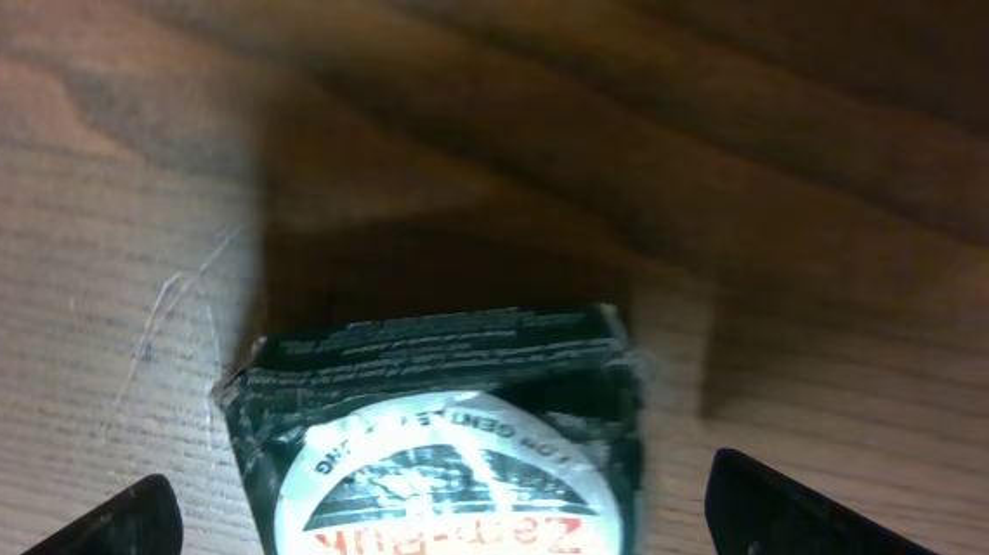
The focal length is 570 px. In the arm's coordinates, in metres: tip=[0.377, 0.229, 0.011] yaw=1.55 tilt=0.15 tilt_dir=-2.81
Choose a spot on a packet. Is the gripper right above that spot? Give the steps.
Packet: at (436, 430)
Going straight down, the gripper lands at: (427, 516)
Error right in the picture ≈ 0.002 m
Error up in the picture ≈ 0.019 m
Picture right, in the arm's axes = (cos(yaw), sin(yaw)) = (cos(1.55), sin(1.55)) = (0.021, 1.000)
Picture up, in the arm's axes = (-sin(yaw), cos(yaw)) = (-1.000, 0.021)
Move = error right × picture right + error up × picture up = 0.002 × (0.021, 1.000) + 0.019 × (-1.000, 0.021) = (-0.019, 0.002) m
Goal = tip + move = (0.377, 0.229) + (-0.019, 0.002) = (0.358, 0.231) m
Distance to move = √((-0.019)² + 0.002²) = 0.019 m
Lined up (within 0.02 m)? 0.019 < 0.02, so yes
